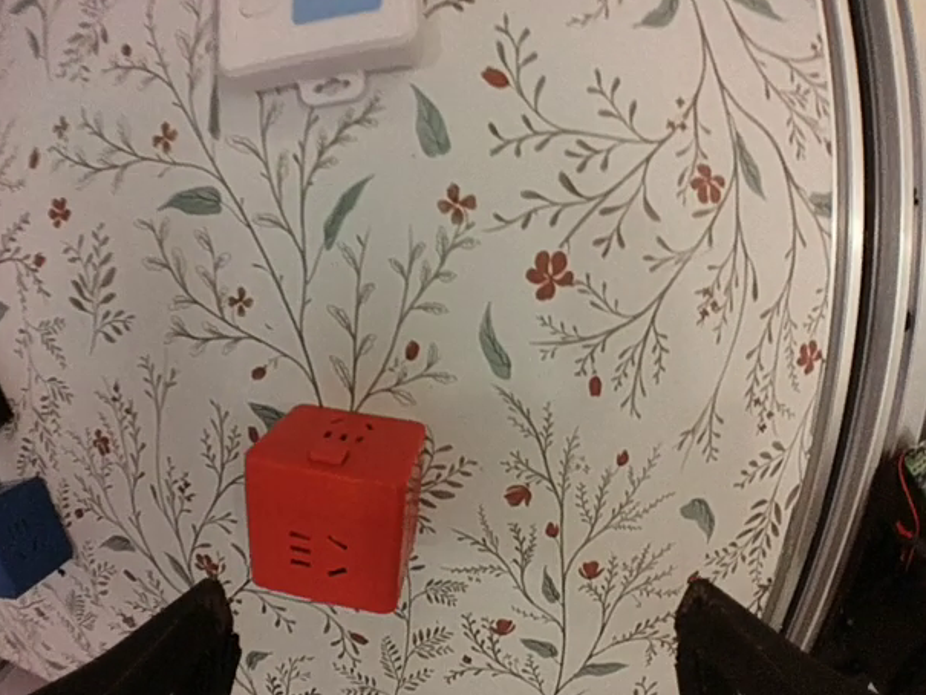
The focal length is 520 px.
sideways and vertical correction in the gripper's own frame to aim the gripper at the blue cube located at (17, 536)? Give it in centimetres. Left: 25.9 cm; down: 10.7 cm
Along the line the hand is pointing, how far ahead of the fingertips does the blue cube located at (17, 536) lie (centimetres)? 9.2 cm
